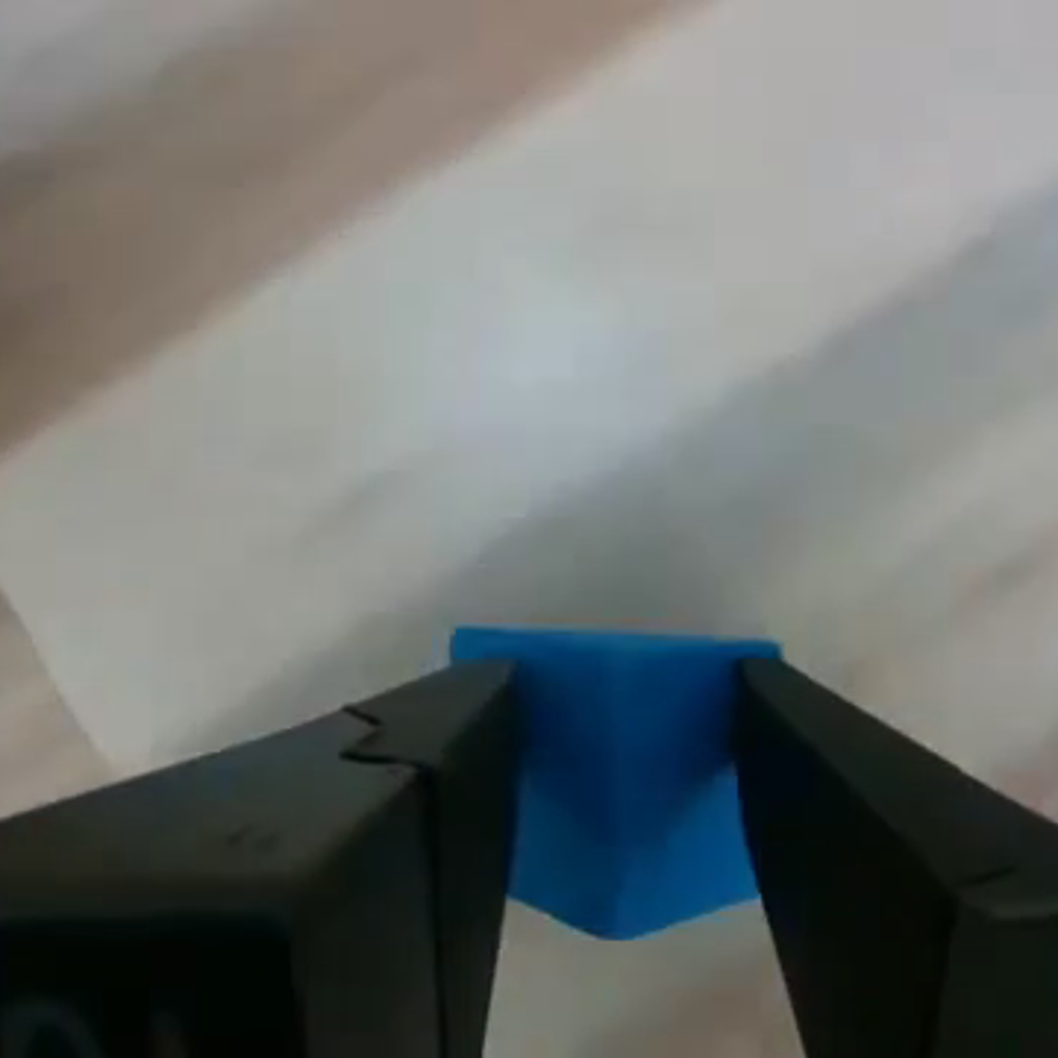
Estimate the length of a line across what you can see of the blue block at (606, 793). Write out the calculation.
Physical size ≈ 3.1 cm
Opposite edges: (598, 935), (616, 633)
Size in pixels = √((616 − 598)² + (935 − 633)²) = 303 px
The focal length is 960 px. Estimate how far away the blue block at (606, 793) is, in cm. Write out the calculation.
Depth = focal length × physical size / size in pixels = 960 × 3.1 / 303 = 9.8 cm
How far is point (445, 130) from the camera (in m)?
0.114
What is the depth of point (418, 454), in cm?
11.4
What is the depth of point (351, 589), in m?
0.114
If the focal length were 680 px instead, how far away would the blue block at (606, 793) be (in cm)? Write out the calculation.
Depth = focal length × physical size / size in pixels = 680 × 3.1 / 303 = 7.0 cm
